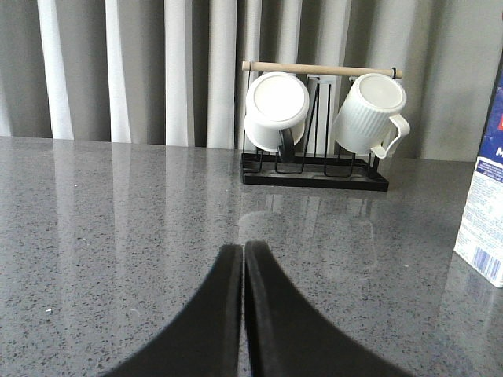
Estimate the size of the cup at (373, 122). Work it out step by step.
Actual span ≈ 11.7 cm
Edge pixels: (357, 153), (395, 81)
Apparent span = sqrt((395 - 357)^2 + (153 - 81)^2) = 81 px
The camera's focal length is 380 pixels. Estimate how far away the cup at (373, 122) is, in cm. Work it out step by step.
Distance = focal length * actual span / apparent span = 380 * 11.7 / 81 = 54.9 cm
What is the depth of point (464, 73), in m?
0.75
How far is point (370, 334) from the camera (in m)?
0.29
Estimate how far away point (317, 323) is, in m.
0.07
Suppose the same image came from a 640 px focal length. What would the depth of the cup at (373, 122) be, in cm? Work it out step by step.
Distance = focal length * actual span / apparent span = 640 * 11.7 / 81 = 92.4 cm
